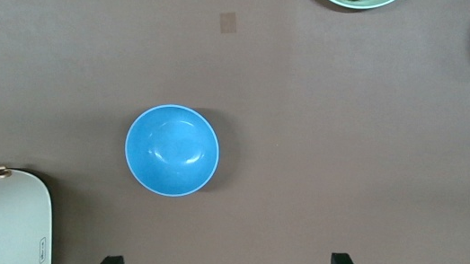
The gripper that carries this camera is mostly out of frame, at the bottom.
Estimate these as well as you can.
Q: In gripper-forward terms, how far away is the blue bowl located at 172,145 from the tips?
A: Approx. 38.3 cm
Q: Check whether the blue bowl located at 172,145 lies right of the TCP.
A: No
